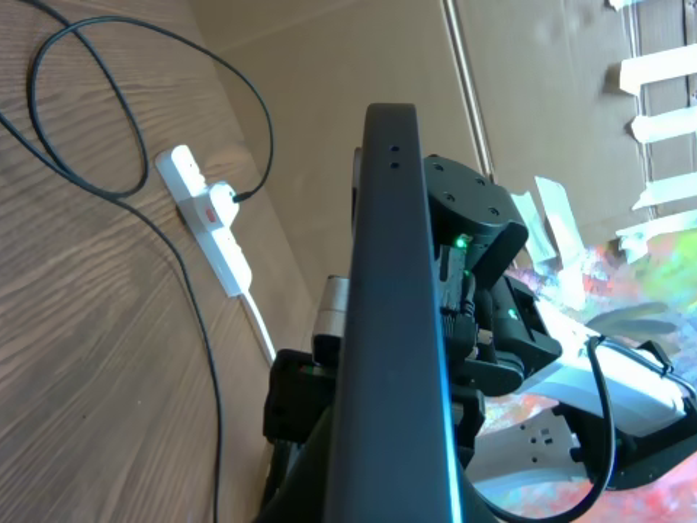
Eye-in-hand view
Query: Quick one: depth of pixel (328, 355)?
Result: About 0.220 m from the camera.
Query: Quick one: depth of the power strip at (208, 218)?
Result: About 0.583 m from the camera.
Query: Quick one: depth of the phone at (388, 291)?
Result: About 0.081 m from the camera.
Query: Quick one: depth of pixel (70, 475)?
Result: About 0.325 m from the camera.
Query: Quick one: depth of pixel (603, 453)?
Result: About 0.410 m from the camera.
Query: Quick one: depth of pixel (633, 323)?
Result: About 1.066 m from the camera.
